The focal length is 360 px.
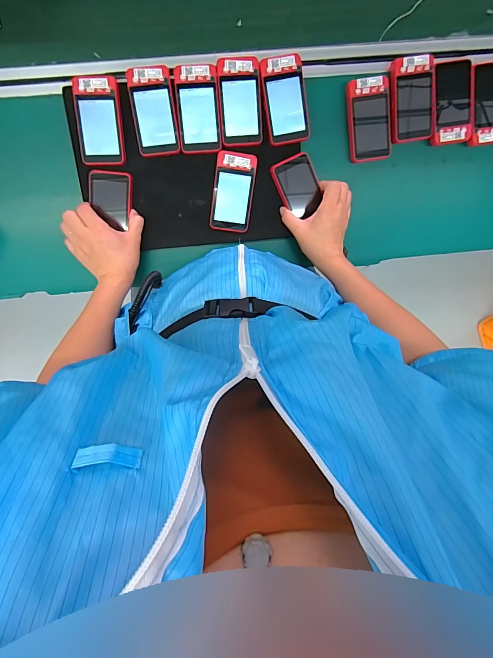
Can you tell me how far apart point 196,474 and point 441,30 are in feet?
2.293

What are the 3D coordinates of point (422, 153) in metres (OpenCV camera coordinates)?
(0.290, -0.293, 0.558)

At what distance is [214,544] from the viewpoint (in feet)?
0.673

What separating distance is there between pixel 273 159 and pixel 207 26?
0.213 m

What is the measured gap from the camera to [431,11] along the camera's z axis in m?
0.481

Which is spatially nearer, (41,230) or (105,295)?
(105,295)

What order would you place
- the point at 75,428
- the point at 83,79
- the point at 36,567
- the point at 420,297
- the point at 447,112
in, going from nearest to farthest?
the point at 36,567 < the point at 75,428 < the point at 83,79 < the point at 447,112 < the point at 420,297

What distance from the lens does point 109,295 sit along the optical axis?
1.637 feet

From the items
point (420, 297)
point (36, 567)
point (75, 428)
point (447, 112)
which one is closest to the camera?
point (36, 567)

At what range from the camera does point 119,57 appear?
0.487 metres

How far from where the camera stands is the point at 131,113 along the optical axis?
0.486 m

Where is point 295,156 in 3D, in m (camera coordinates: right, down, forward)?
(0.076, -0.273, 0.527)

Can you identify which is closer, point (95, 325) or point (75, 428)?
point (75, 428)

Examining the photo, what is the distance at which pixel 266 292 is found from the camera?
0.394m

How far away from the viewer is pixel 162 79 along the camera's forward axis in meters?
0.470

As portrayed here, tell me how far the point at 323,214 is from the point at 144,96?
0.314m

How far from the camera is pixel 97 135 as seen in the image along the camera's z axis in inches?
19.44

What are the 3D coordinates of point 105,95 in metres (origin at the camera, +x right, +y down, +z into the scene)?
(-0.205, -0.339, 0.474)

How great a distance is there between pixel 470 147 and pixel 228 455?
24.35 inches

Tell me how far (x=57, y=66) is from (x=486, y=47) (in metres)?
0.660

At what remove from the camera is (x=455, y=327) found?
5.349 ft

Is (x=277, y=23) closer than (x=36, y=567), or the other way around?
(x=36, y=567)

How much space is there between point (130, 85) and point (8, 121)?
0.204 metres
